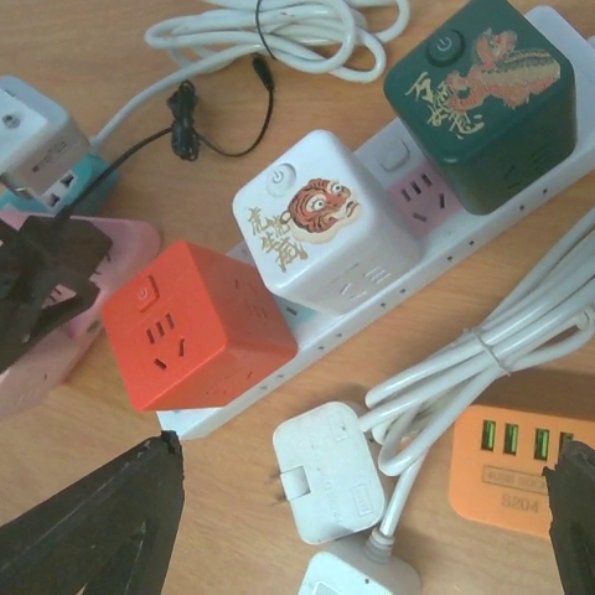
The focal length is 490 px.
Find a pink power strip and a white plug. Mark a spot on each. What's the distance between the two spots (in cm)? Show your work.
Pink power strip: pixel (4, 396), depth ≈ 28.6 cm
White plug: pixel (335, 486), depth ≈ 24.6 cm
Offset in the image plane ≈ 20.2 cm
Depth offset = 28.6 - 24.6 = 4.0 cm
Straight-line distance = sqrt(offset in the image plane^2 + depth offset^2) = sqrt(20.2^2 + 4.0^2) = 20.6 cm
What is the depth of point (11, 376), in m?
0.28
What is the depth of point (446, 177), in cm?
19.2
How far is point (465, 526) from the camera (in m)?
0.23
